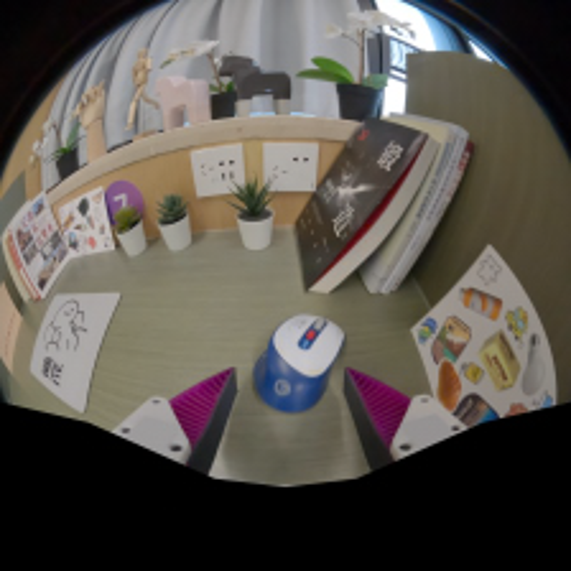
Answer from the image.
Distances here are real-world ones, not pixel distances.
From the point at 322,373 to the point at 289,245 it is 240 millimeters.
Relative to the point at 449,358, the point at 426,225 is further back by 36 millimeters.
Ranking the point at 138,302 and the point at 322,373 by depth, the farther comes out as the point at 138,302.
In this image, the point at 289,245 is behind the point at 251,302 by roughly 89 millimeters.
